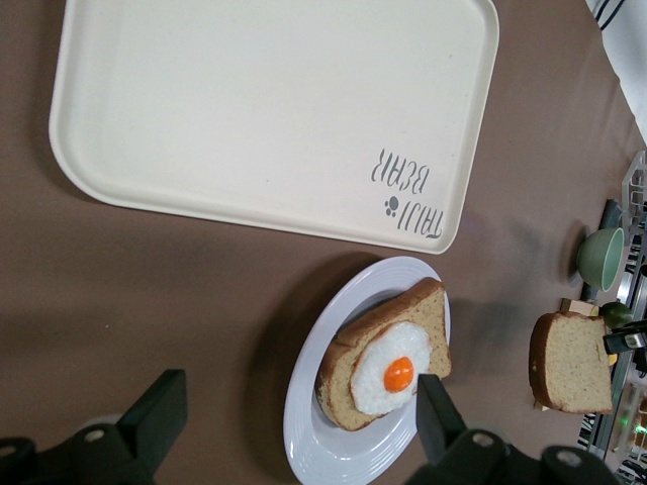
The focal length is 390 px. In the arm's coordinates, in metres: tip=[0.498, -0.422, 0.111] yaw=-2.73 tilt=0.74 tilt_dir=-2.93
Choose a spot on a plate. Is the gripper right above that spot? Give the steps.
Plate: at (327, 454)
Where the gripper would land: (187, 316)
Error right in the picture ≈ 0.095 m
Error up in the picture ≈ -0.146 m
Picture right, in the arm's axes = (cos(yaw), sin(yaw)) = (cos(-2.73), sin(-2.73)) = (-0.916, -0.400)
Picture up, in the arm's axes = (-sin(yaw), cos(yaw)) = (0.400, -0.916)
Move = error right * picture right + error up * picture up = 0.095 * (-0.916, -0.400) + (-0.146) * (0.400, -0.916) = (-0.145, 0.096) m
Target = tip + move = (0.498, -0.422) + (-0.145, 0.096) = (0.353, -0.326) m
Length of the move = sqrt((-0.145)^2 + 0.096^2) = 0.174 m
Lined up (within 0.02 m)? 0.174 >= 0.02, so no
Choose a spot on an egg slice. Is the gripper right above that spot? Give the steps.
Egg slice: at (396, 356)
Where the gripper would land: (187, 316)
Error right in the picture ≈ 0.162 m
Error up in the picture ≈ -0.073 m
Picture right, in the arm's axes = (cos(yaw), sin(yaw)) = (cos(-2.73), sin(-2.73)) = (-0.916, -0.400)
Picture up, in the arm's axes = (-sin(yaw), cos(yaw)) = (0.400, -0.916)
Move = error right * picture right + error up * picture up = 0.162 * (-0.916, -0.400) + (-0.073) * (0.400, -0.916) = (-0.178, 0.002) m
Target = tip + move = (0.498, -0.422) + (-0.178, 0.002) = (0.320, -0.420) m
Length of the move = sqrt((-0.178)^2 + 0.002^2) = 0.178 m
Lined up (within 0.02 m)? 0.178 >= 0.02, so no
